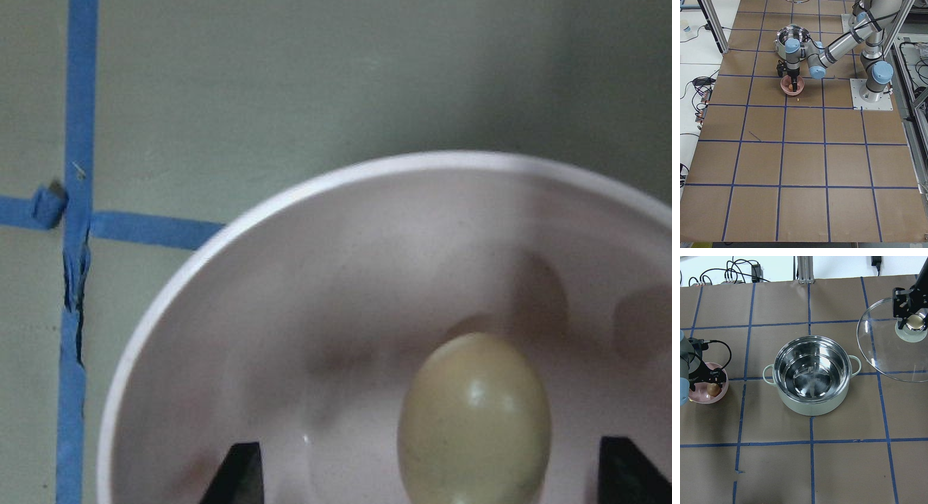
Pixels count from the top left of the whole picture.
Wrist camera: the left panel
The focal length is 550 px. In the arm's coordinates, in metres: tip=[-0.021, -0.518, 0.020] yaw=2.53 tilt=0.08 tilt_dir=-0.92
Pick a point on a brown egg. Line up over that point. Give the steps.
Brown egg: at (477, 432)
Where the gripper would land: (427, 455)
Error right in the picture ≈ 0.013 m
Error up in the picture ≈ 0.013 m
Picture right, in the arm's axes = (cos(yaw), sin(yaw)) = (cos(2.53), sin(2.53)) = (-0.819, 0.574)
Picture up, in the arm's axes = (-sin(yaw), cos(yaw)) = (-0.574, -0.819)
Move = error right × picture right + error up × picture up = 0.013 × (-0.819, 0.574) + 0.013 × (-0.574, -0.819) = (-0.018, -0.003) m
Goal = tip + move = (-0.021, -0.518) + (-0.018, -0.003) = (-0.039, -0.521) m
Length of the move = √((-0.018)² + (-0.003)²) = 0.018 m
Already lined up (within 0.02 m)? 0.018 < 0.02, so yes
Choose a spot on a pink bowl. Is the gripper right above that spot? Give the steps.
Pink bowl: at (179, 315)
Where the gripper would land: (427, 455)
Error right in the picture ≈ -0.053 m
Error up in the picture ≈ 0.050 m
Picture right, in the arm's axes = (cos(yaw), sin(yaw)) = (cos(2.53), sin(2.53)) = (-0.819, 0.574)
Picture up, in the arm's axes = (-sin(yaw), cos(yaw)) = (-0.574, -0.819)
Move = error right × picture right + error up × picture up = -0.053 × (-0.819, 0.574) + 0.050 × (-0.574, -0.819) = (0.015, -0.071) m
Goal = tip + move = (-0.021, -0.518) + (0.015, -0.071) = (-0.006, -0.589) m
Length of the move = √(0.015² + (-0.071)²) = 0.073 m
Lined up (within 0.02 m)? 0.073 ≥ 0.02, so no
